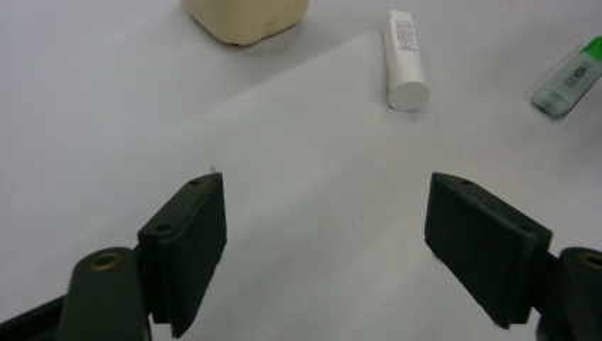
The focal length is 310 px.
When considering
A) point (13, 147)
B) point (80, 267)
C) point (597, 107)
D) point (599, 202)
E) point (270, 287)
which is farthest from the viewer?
point (597, 107)

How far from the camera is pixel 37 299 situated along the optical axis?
13.4 centimetres

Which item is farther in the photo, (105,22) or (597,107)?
(597,107)

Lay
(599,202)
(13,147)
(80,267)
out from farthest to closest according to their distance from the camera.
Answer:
(599,202) → (13,147) → (80,267)

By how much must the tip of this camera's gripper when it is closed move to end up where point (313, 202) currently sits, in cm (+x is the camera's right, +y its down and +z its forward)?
(-0.3, 1.0, 6.1)

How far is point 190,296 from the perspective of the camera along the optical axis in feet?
0.24

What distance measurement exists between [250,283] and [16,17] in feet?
0.82

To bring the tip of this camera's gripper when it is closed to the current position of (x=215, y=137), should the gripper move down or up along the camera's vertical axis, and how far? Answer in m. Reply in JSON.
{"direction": "up", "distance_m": 0.028}

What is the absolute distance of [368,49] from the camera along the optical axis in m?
0.25

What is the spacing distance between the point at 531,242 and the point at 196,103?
0.19 m

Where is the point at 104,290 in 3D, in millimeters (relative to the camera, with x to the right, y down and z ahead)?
(-36, 22, 57)

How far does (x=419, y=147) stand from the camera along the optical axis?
205mm

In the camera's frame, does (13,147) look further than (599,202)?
No

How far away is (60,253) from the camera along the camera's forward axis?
0.14 meters

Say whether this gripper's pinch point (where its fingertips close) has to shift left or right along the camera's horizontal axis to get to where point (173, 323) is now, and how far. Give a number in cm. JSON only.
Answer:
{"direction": "left", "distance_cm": 3.9}

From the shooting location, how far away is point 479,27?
0.29 meters

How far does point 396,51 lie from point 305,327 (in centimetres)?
18.8

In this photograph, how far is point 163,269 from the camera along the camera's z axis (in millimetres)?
66

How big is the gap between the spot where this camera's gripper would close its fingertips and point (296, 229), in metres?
0.06

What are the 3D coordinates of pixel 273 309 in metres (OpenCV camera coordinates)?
(-0.013, 0.065, 0.144)

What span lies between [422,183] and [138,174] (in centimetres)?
16.6

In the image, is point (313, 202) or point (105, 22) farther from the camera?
point (105, 22)

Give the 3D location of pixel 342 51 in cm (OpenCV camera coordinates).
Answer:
(3.3, -9.4, 24.4)

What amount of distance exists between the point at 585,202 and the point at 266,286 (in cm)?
21.0

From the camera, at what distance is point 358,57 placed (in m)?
0.24

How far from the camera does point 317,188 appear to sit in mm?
179
